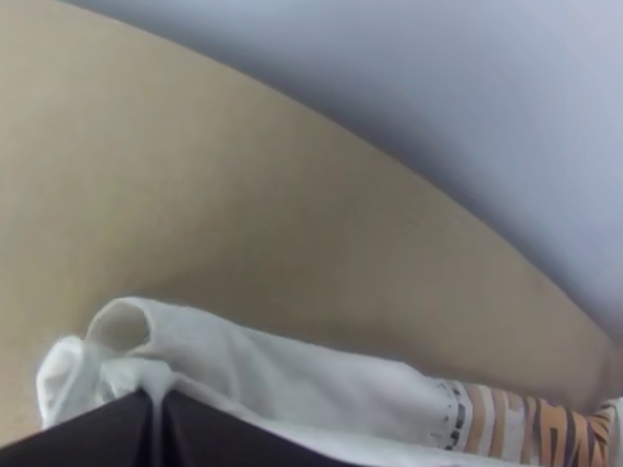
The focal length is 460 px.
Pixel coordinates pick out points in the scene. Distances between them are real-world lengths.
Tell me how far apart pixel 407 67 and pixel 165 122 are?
23.8cm

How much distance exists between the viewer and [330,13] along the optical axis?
0.300 meters

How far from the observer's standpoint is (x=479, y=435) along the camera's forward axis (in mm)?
201

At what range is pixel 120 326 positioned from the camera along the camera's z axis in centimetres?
10.4

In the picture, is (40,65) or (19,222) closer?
(19,222)

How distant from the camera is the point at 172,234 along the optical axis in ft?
0.496

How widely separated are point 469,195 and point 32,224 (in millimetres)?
449

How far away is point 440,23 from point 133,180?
0.854 ft

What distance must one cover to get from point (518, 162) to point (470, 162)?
0.176 ft

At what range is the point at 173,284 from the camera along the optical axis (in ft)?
0.477

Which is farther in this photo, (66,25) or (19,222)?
(66,25)

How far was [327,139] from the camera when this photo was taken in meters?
0.227

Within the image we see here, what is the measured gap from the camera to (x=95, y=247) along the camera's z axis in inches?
5.17

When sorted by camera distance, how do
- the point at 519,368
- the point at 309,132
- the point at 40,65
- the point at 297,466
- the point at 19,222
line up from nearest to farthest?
the point at 297,466
the point at 19,222
the point at 40,65
the point at 309,132
the point at 519,368

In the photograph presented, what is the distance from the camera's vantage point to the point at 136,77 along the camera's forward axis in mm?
166

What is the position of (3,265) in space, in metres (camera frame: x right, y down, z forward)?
(-0.088, 0.008, 0.110)

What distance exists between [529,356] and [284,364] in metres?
0.255

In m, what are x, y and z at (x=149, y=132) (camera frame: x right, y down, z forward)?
(-0.058, -0.039, 0.160)

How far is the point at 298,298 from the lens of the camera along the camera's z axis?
7.02 inches

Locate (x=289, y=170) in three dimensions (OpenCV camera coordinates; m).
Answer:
(-0.009, -0.027, 0.200)

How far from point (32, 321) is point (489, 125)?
39.4 cm

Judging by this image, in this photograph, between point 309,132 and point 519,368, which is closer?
point 309,132

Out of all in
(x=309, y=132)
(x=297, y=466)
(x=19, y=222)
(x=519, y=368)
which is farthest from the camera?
(x=519, y=368)
